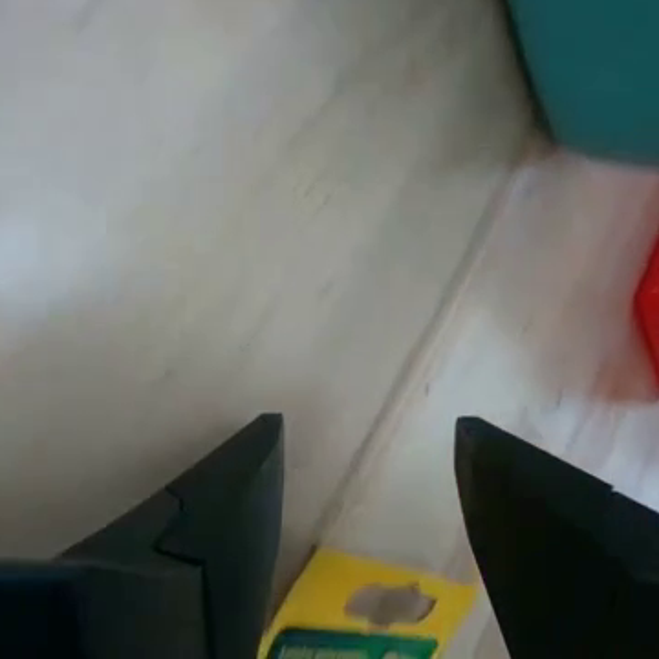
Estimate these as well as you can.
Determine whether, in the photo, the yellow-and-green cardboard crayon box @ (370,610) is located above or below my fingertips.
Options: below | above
below
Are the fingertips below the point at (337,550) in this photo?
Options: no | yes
no
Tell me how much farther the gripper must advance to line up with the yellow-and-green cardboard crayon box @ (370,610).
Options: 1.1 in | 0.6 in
0.6 in
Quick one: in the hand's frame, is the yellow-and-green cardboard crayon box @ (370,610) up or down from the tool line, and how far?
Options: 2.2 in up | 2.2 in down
2.2 in down
